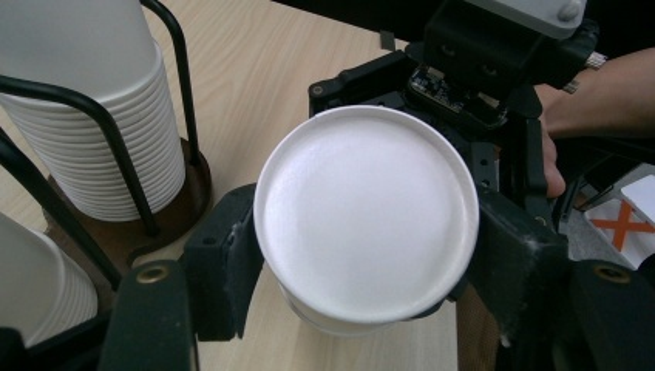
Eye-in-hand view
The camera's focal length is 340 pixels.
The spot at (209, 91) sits 0.326 m from the camera.
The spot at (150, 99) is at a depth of 0.171 m.
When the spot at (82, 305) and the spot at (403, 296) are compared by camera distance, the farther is the spot at (82, 305).
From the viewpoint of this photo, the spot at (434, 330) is 0.230 m away.
